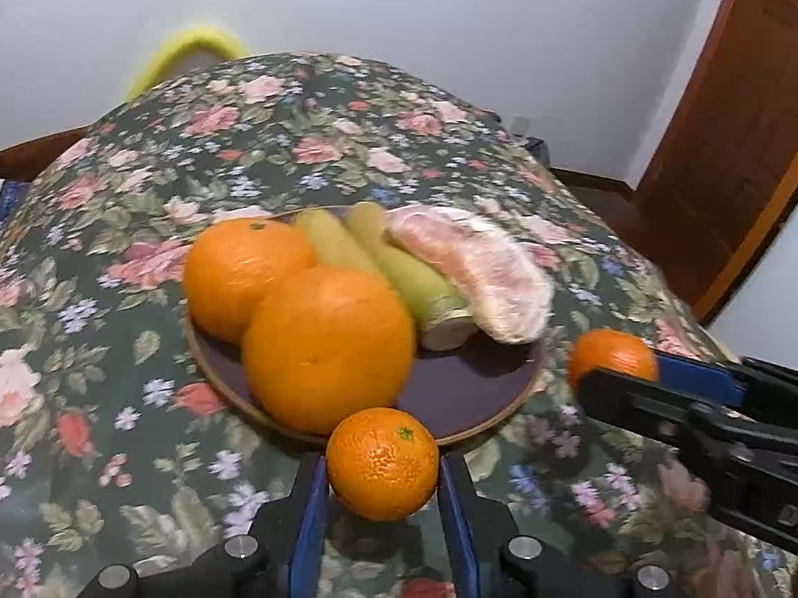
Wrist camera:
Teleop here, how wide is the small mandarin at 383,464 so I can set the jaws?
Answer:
approximately 1.2 in
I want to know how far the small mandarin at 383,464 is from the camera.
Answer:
approximately 4.3 in
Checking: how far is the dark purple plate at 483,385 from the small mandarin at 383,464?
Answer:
approximately 4.3 in
